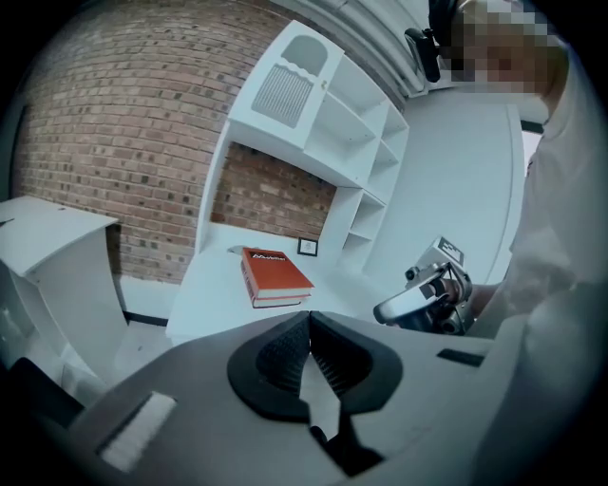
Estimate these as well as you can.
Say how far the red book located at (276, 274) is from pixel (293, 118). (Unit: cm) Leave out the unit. 57.0
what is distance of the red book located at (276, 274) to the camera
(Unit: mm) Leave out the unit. 411
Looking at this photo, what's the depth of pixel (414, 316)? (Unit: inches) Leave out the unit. 5.6
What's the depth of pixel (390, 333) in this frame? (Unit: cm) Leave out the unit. 6.2
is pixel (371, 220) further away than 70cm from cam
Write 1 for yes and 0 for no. 1
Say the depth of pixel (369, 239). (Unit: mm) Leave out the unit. 966
